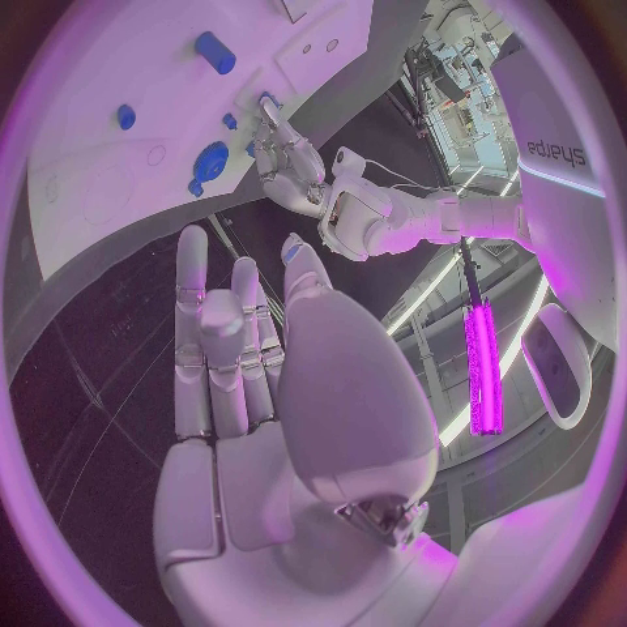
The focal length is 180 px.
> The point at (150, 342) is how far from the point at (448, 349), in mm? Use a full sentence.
Between the point at (448, 349) and the point at (150, 342), the distance is 3351 millimeters.
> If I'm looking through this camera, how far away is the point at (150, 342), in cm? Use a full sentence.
From the lens, the point at (150, 342) is about 54.7 centimeters away.
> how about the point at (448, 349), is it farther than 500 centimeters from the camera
No
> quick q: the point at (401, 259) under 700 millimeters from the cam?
No
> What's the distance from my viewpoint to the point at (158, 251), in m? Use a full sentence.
Along the camera's viewing axis, the point at (158, 251) is 0.613 meters out.
